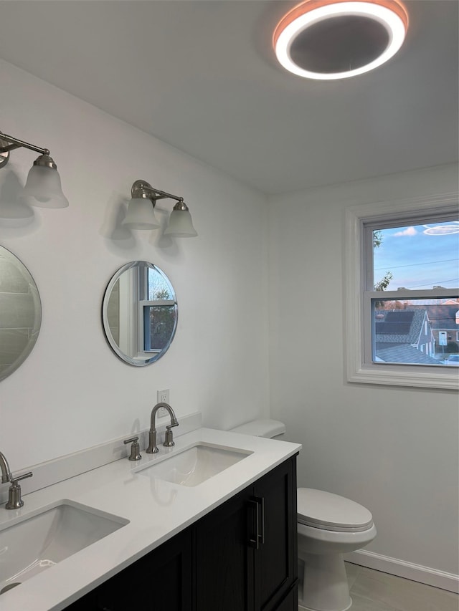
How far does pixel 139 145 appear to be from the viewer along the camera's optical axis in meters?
2.06

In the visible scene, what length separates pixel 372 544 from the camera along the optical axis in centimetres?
267

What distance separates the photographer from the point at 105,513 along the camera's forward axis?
1.32 metres

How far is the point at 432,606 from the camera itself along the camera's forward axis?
2.29m

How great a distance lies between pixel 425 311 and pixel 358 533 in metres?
1.35

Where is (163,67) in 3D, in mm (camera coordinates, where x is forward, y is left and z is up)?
(1552, 239, 859)

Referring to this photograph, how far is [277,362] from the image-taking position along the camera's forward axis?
3096mm

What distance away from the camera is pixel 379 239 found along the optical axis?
9.32 feet

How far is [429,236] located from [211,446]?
1.84 metres

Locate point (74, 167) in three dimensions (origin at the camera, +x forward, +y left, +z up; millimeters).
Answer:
(1739, 628, 557)

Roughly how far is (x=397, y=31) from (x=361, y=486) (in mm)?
2474

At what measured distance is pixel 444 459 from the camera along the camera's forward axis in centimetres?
250

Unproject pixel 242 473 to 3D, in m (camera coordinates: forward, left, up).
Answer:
(1.65, -0.05, -0.65)

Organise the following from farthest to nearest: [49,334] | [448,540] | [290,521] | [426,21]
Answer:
[448,540]
[290,521]
[49,334]
[426,21]

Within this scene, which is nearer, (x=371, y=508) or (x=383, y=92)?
(x=383, y=92)

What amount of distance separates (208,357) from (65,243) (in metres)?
1.10

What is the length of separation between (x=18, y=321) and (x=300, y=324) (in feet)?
6.39

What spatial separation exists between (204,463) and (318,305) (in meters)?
1.37

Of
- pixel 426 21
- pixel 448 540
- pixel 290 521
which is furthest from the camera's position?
pixel 448 540

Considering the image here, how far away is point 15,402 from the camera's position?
1499mm

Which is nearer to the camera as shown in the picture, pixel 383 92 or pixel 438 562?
pixel 383 92

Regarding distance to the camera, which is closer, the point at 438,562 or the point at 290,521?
the point at 290,521

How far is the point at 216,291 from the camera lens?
2582mm
